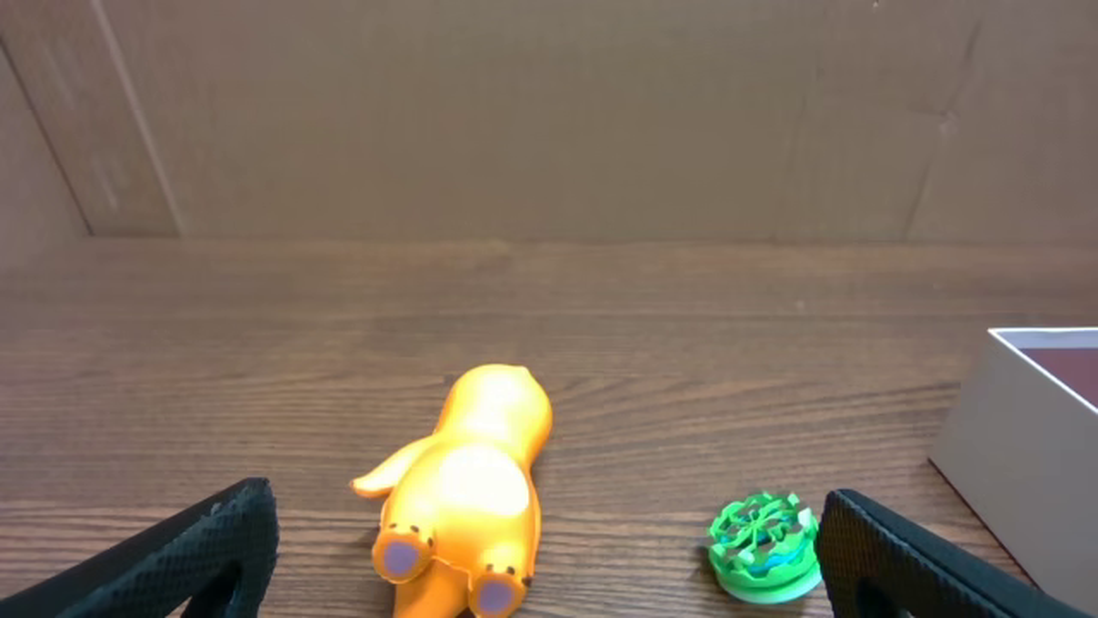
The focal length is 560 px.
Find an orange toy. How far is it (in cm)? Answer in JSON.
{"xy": [455, 548], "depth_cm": 21.7}
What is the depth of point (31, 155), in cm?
56.8
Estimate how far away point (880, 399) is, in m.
0.382
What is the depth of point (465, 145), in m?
0.565
